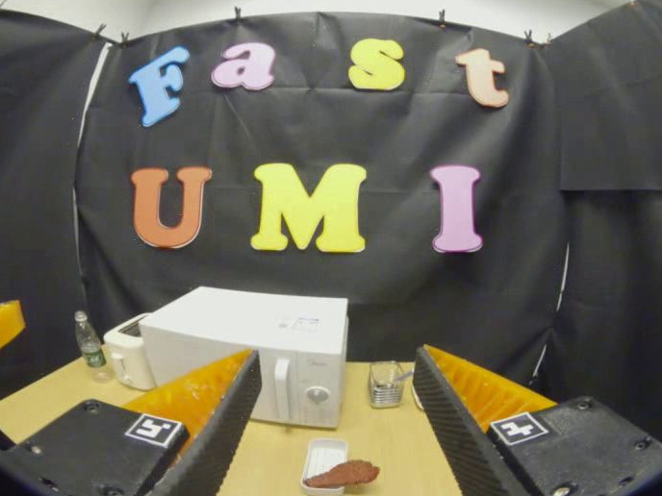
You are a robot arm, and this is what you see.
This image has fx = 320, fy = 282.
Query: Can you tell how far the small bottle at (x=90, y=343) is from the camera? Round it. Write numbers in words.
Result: Fifty-three centimetres
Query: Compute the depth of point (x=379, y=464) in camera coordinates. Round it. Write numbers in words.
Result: Forty-four centimetres
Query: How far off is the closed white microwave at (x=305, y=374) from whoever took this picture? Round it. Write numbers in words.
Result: Fifty centimetres
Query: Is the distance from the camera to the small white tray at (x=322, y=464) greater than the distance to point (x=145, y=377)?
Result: Nope
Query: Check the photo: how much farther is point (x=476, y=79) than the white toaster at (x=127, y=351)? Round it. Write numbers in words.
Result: Thirty-three centimetres
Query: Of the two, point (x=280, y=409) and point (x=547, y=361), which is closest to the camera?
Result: Point (x=280, y=409)
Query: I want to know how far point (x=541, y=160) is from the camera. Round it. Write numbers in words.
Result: Eighty-seven centimetres
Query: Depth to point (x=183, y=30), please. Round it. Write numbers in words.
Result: Eighty-three centimetres
